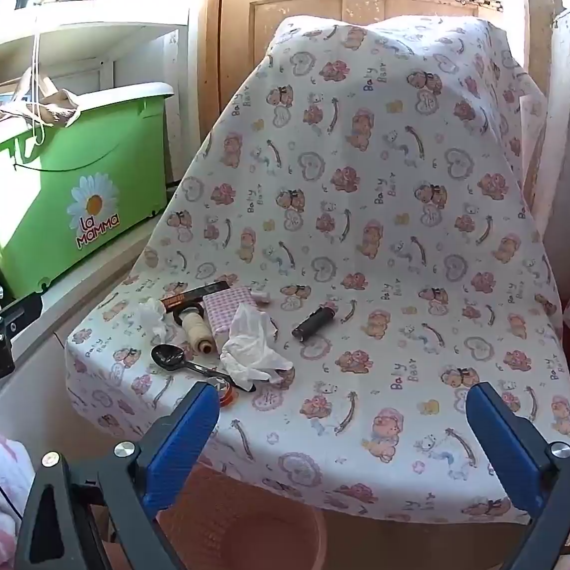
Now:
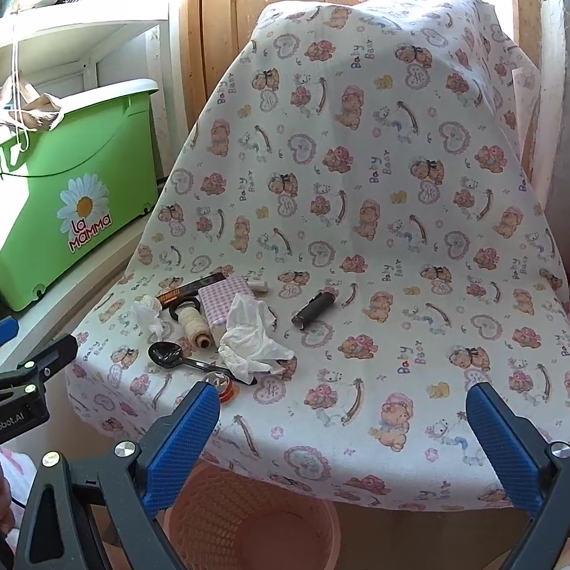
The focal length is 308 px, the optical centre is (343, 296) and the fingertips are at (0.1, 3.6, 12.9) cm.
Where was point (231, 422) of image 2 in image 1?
[229, 425]
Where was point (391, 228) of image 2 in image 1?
[393, 249]
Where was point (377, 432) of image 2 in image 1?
[368, 444]
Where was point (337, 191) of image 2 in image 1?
[343, 210]
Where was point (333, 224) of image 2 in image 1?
[337, 241]
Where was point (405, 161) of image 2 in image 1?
[410, 185]
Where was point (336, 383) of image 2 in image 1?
[332, 395]
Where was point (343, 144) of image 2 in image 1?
[351, 164]
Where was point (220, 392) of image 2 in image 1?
[220, 396]
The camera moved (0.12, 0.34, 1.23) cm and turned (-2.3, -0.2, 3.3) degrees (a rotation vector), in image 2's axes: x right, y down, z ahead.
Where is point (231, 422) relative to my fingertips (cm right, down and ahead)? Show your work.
Same point in image 1: (229, 425)
Lens distortion: too large to triangulate
Estimated depth ≈ 20.4 cm
Right of the camera ≈ -8.3 cm
Down from the camera ≈ 9.3 cm
From the fingertips = (right, down, depth) - fingertips = (-8.3, 9.3, 20.4) - (0.1, 3.6, 12.9) = (-8.4, 5.7, 7.5) cm
Is that point where the fingertips would close? no
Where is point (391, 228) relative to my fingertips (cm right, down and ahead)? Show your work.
Same point in image 1: (393, 249)
Lens distortion: small
Corrected for the turn = (393, 249) rotated by (2.3, 0.2, -3.3) degrees = (391, 233)
Parallax in y = 233 - 228 = 5 px, too small to triangulate
Estimated depth ≈ 35.1 cm
Right of the camera ≈ 5.7 cm
Down from the camera ≈ -7.9 cm
From the fingertips = (right, down, depth) - fingertips = (5.7, -7.9, 35.1) - (0.1, 3.6, 12.9) = (5.6, -11.5, 22.2) cm
Is that point where the fingertips would close? no
